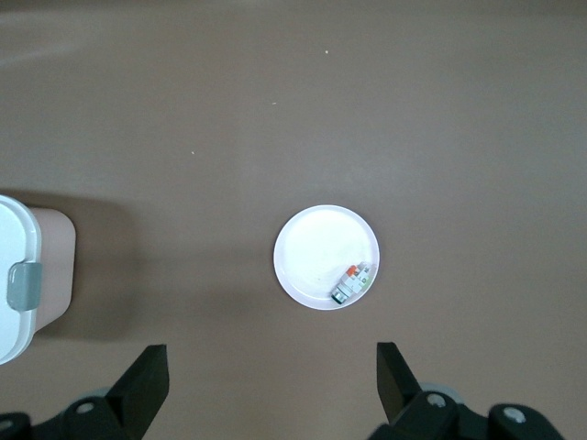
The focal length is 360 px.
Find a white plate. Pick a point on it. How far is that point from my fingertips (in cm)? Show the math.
Where the fingertips would meet: at (272, 350), depth ≈ 16.4 cm
White plate: at (325, 238), depth ≈ 63.1 cm
Ahead = object depth - fingertip depth = 63.1 - 16.4 = 46.7 cm
Right of the fingertips ≈ 6.3 cm
Down from the fingertips ≈ -2.9 cm
Distance = √(ahead² + right² + down²) = √(46.7² + 6.3² + (-2.9)²) = 47.2 cm
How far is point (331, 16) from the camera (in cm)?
61.8
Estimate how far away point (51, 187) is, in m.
0.623
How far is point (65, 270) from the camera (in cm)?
59.1
